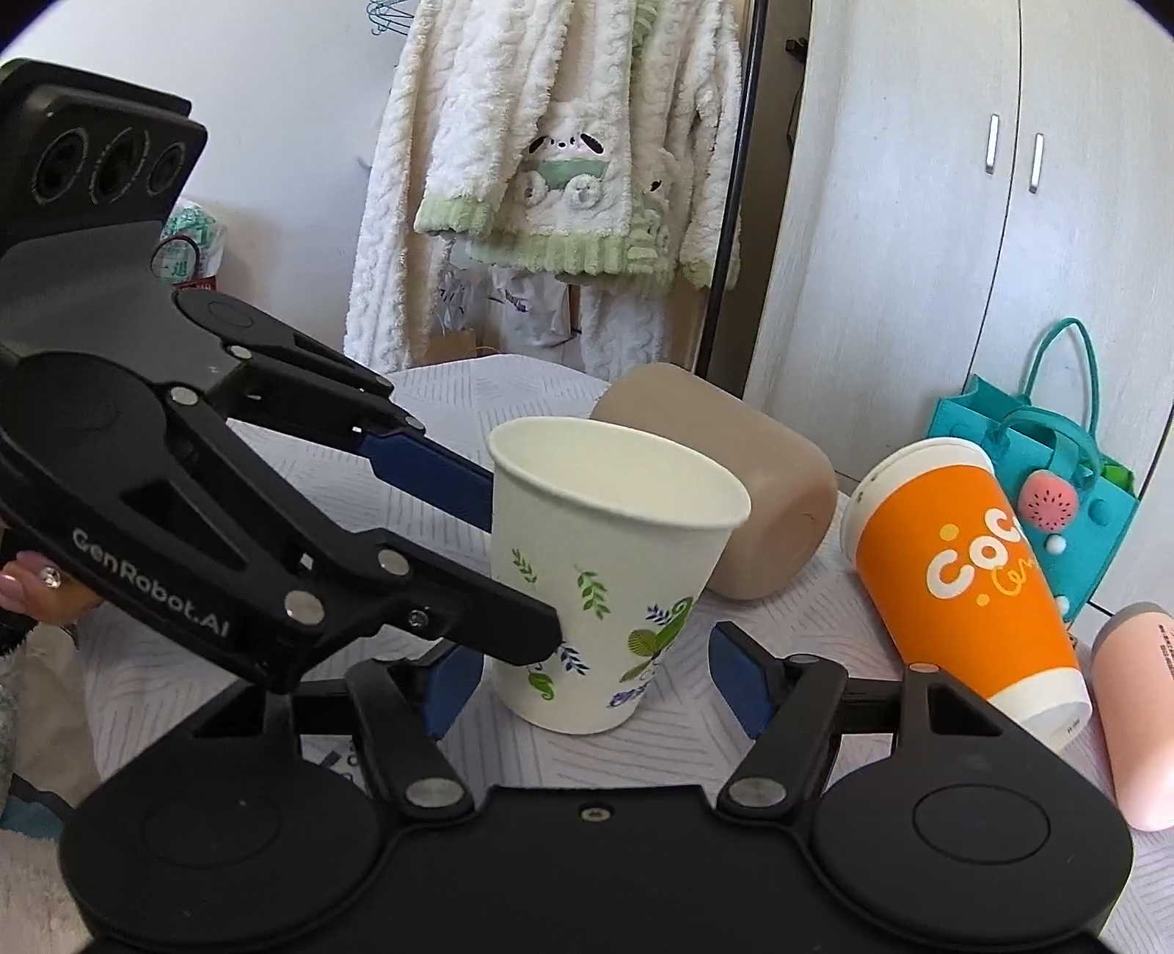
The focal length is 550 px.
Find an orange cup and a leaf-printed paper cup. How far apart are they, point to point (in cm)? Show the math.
Orange cup: pixel (931, 534), depth ≈ 18.9 cm
Leaf-printed paper cup: pixel (613, 525), depth ≈ 11.2 cm
Gap in the image plane ≈ 13.1 cm
Depth gap = 18.9 - 11.2 = 7.7 cm
Straight-line distance = sqrt(gap in the image plane^2 + depth gap^2) = sqrt(13.1^2 + 7.7^2) = 15.2 cm
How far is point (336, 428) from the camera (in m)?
0.155
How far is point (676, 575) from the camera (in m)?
0.124
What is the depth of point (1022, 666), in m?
0.133
